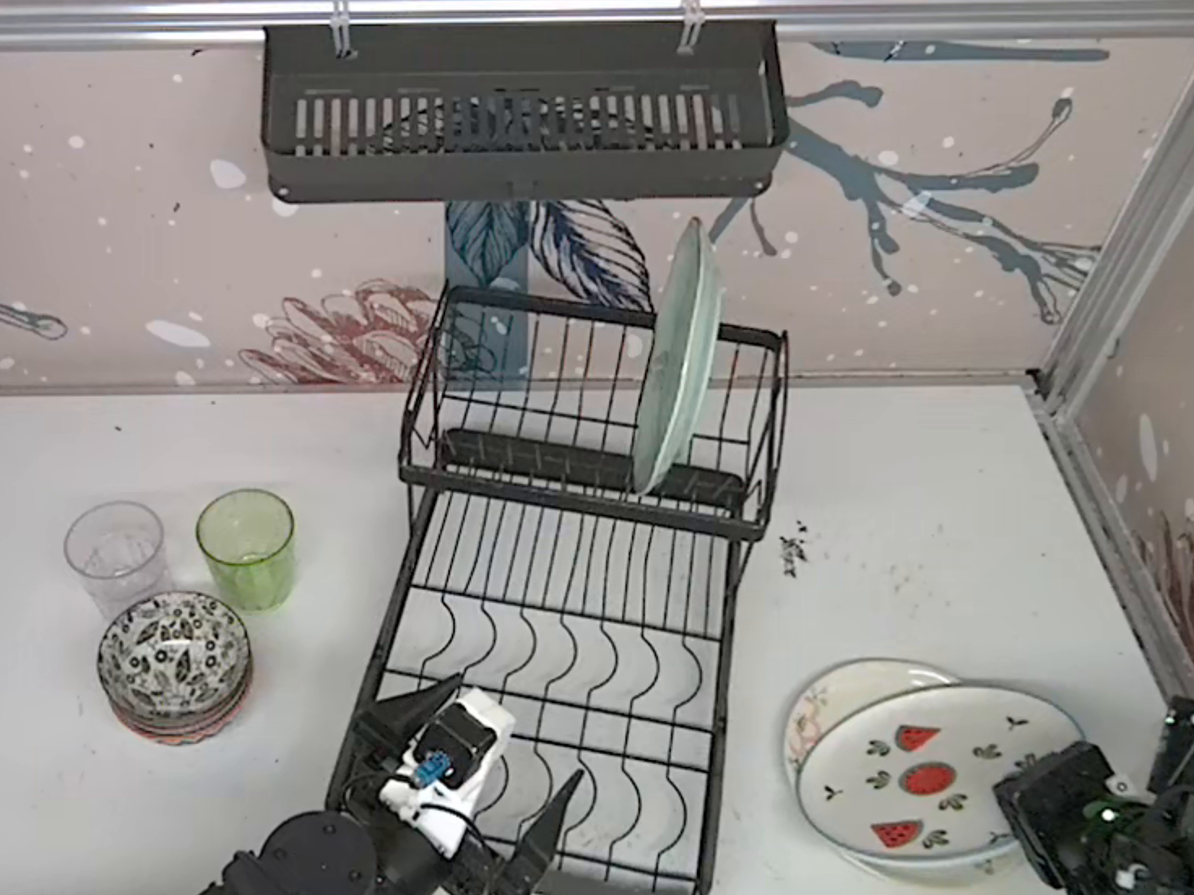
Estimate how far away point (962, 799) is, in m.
0.853
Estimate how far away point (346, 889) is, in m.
0.561
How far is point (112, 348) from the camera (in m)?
1.232
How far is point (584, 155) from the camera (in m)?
1.071
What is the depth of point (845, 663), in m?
1.002
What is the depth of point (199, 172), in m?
1.088
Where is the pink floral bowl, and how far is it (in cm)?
(164, 653), 97.4 cm
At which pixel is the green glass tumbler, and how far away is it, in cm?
(250, 559), 99.0 cm
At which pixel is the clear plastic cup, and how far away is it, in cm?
(121, 551), 106.7 cm
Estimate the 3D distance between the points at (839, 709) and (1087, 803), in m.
0.253
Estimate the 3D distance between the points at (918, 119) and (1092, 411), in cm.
42.4
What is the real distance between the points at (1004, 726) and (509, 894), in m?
0.449
